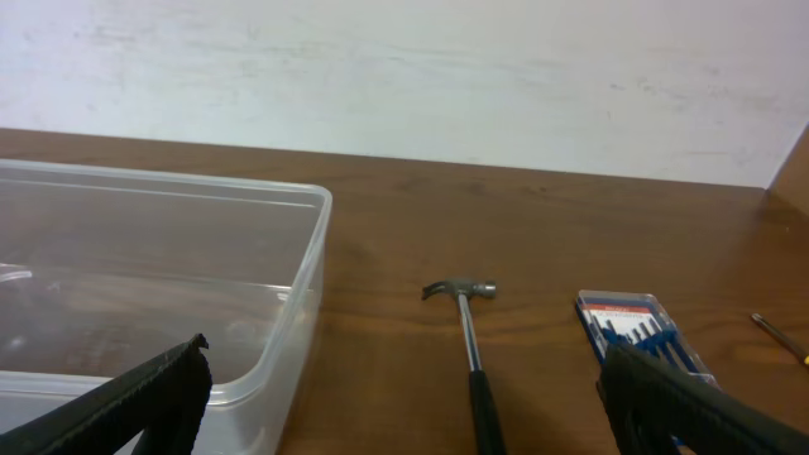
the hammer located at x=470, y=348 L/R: right
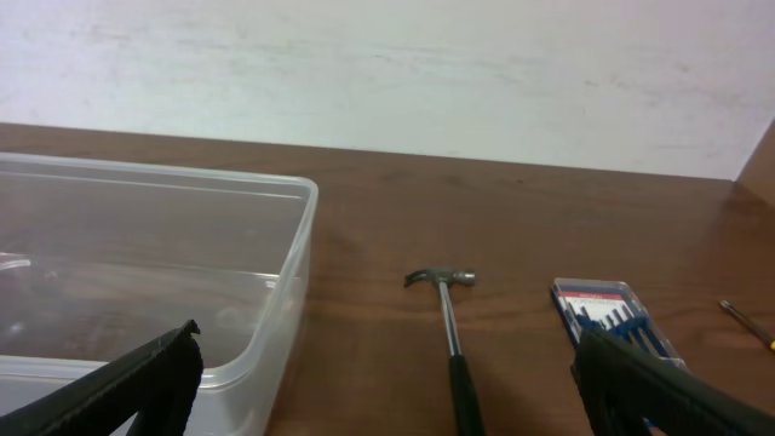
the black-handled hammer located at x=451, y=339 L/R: right
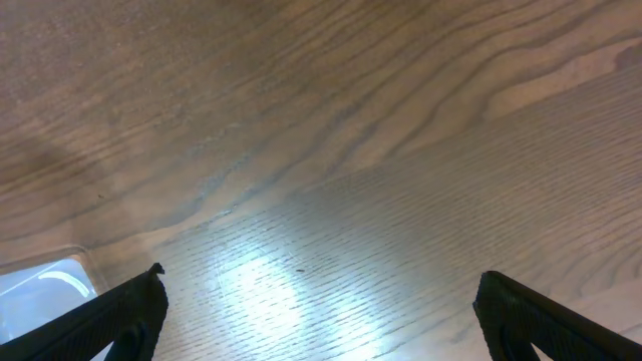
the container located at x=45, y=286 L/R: left
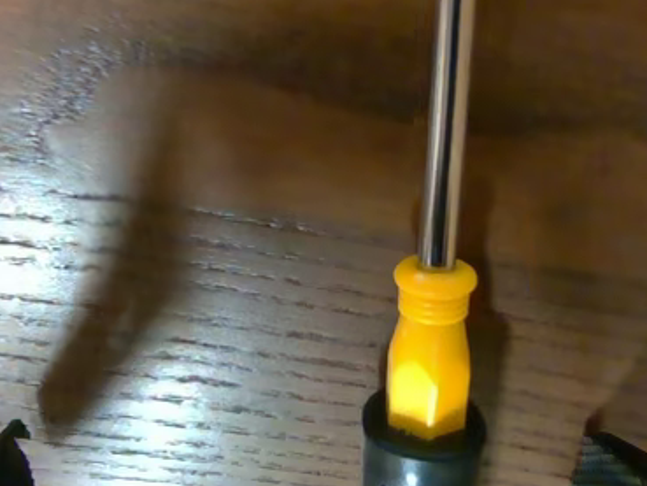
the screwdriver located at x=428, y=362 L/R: right
